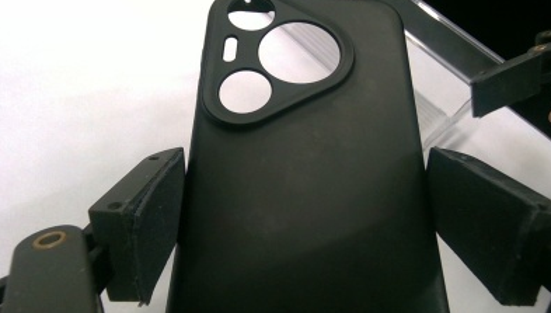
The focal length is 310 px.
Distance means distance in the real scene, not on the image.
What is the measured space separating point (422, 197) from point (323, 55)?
267mm

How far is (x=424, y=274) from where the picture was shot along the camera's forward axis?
79mm

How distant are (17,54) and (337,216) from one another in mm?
229

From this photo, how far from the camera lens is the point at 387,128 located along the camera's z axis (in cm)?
9.2

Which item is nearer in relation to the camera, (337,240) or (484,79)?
(337,240)

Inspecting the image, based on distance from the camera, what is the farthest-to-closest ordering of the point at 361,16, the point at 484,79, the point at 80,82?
the point at 80,82 > the point at 484,79 > the point at 361,16

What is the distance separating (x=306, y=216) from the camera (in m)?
0.08

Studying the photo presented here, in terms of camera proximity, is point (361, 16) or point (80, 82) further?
point (80, 82)

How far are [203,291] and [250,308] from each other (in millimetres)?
13

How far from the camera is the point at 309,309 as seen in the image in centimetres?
7.4

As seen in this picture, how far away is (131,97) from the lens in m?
0.20

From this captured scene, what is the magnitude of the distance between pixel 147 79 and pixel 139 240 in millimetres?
185

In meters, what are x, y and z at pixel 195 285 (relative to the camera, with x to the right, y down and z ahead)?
(-0.020, 0.033, 0.077)

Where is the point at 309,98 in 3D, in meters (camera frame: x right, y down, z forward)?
(0.010, -0.018, 0.094)

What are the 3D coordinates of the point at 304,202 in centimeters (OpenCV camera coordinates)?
(0.8, 1.3, 8.3)

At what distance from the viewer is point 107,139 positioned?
178 mm

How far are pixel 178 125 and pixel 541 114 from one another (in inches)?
19.67

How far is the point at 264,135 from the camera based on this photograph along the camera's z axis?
90 mm

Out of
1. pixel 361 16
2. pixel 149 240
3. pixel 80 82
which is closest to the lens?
pixel 149 240

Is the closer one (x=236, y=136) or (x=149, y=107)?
(x=236, y=136)

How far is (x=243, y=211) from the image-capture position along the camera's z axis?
83 mm

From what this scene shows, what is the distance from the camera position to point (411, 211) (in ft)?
0.28

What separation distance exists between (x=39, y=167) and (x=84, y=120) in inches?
1.52
